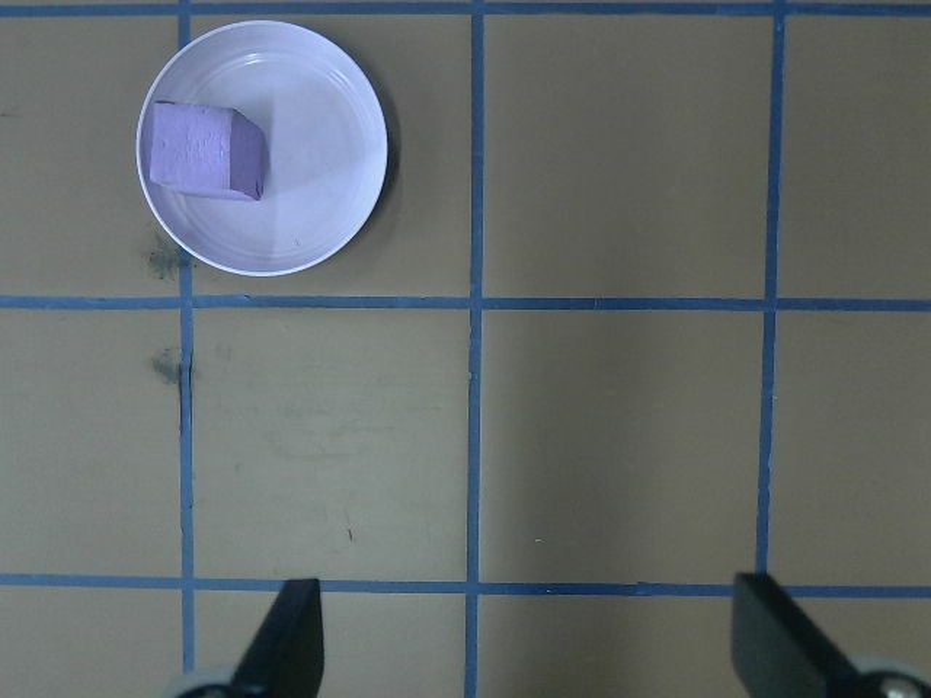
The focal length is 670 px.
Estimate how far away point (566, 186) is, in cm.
54.7
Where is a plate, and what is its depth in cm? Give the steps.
Location: (285, 76)
Endpoints: (136, 148), (386, 148)
Size in pixels = 386 - 136 = 250 px
True size ~ 19.7 cm
Distance = focal length * true size / size in pixels = 670 * 19.7 / 250 = 52.8 cm
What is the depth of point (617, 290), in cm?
54.9
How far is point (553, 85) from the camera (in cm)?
54.4
